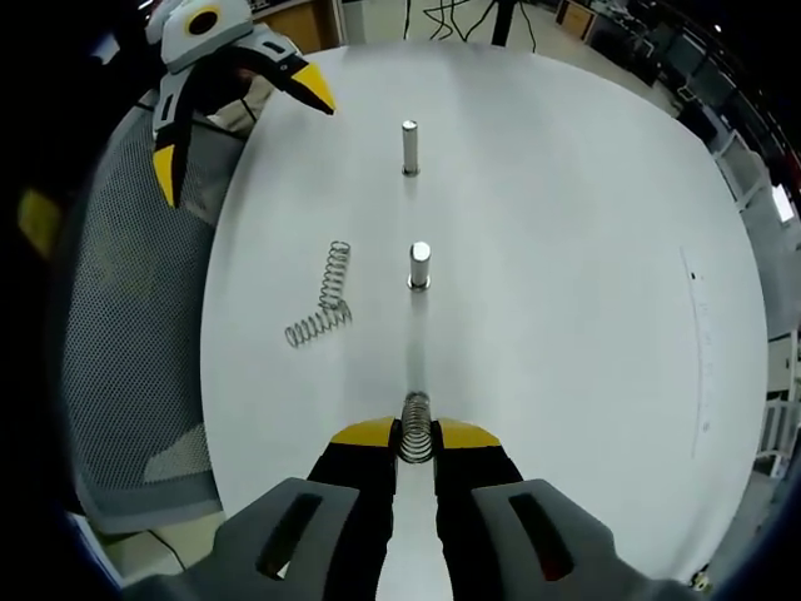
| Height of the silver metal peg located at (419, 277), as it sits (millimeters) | 59 |
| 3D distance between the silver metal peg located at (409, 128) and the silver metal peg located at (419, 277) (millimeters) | 115 |
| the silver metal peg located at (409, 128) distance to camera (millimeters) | 167 |
